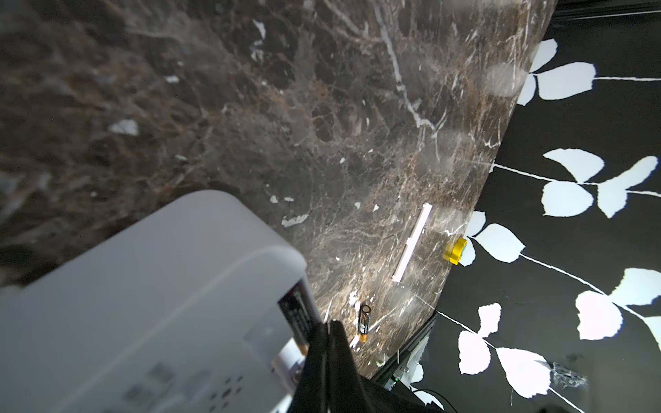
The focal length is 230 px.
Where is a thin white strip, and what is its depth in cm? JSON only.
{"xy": [423, 217], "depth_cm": 27.8}
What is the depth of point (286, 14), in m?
0.089
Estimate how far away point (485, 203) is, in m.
0.584
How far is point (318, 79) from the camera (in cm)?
10.9
